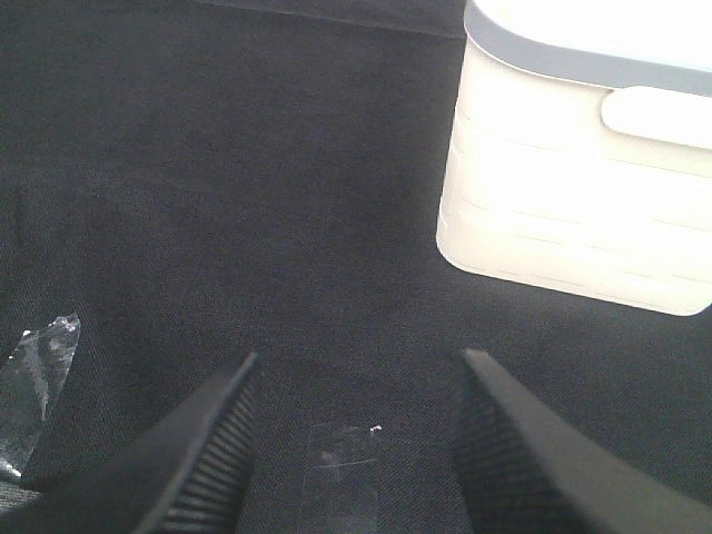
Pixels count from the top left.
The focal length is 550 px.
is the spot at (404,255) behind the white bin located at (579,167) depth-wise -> yes
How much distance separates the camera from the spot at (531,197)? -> Estimated at 35.3 centimetres.
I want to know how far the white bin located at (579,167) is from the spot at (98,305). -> About 32.7 centimetres.
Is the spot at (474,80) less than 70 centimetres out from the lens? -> yes
